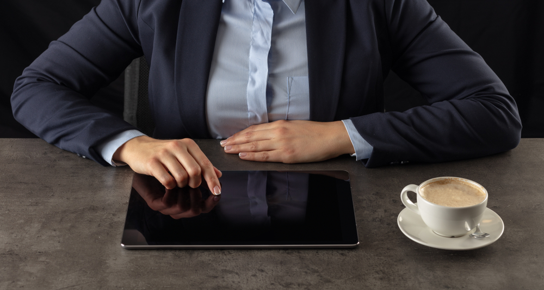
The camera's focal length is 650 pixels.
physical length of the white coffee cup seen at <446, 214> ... 0.089 m
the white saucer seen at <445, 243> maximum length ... 0.111 m
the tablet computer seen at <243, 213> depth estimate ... 0.748 m
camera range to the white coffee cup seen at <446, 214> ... 0.680 m
